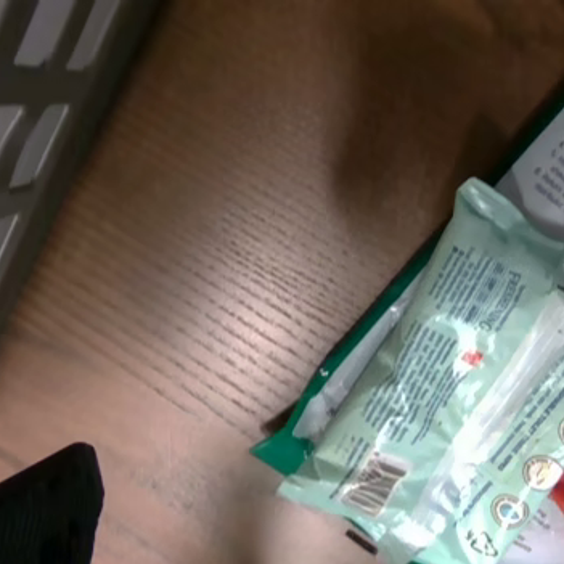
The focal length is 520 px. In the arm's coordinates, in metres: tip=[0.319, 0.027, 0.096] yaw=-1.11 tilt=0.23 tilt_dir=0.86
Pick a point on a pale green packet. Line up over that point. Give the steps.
Pale green packet: pixel (510, 367)
Spot straight below the gripper: (353, 309)
Error right in the picture ≈ 0.051 m
Error up in the picture ≈ -0.006 m
Picture right, in the arm's axes = (cos(yaw), sin(yaw)) = (cos(-1.11), sin(-1.11)) = (0.445, -0.896)
Picture up, in the arm's axes = (-sin(yaw), cos(yaw)) = (0.896, 0.445)
Move = error right * picture right + error up * picture up = 0.051 * (0.445, -0.896) + (-0.006) * (0.896, 0.445) = (0.017, -0.048) m
Target = tip + move = (0.319, 0.027) + (0.017, -0.048) = (0.336, -0.021) m
Length of the move = sqrt(0.017^2 + (-0.048)^2) = 0.051 m
Already lined up (within 0.02 m)? 0.051 >= 0.02, so no
